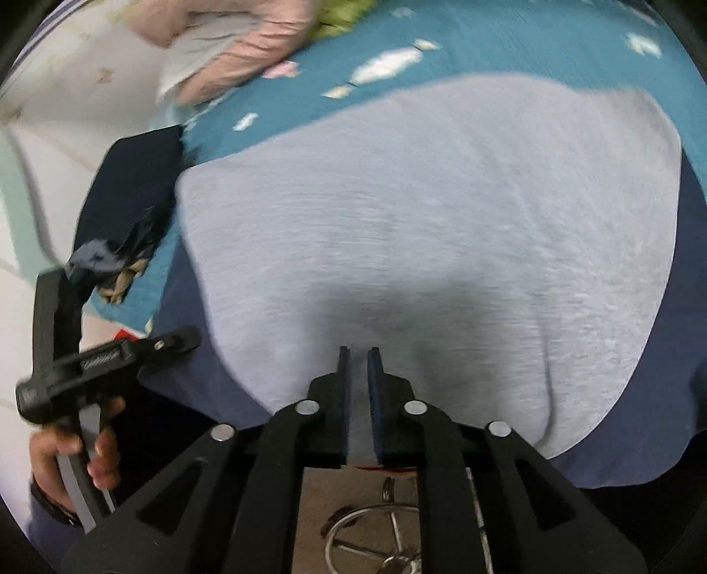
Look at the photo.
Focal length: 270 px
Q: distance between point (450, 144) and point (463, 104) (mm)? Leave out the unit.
58
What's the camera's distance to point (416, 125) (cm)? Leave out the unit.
20.0
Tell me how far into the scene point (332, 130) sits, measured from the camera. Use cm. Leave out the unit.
22.3
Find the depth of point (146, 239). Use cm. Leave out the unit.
30.3
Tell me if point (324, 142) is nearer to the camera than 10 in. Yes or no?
yes
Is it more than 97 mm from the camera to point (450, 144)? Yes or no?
yes
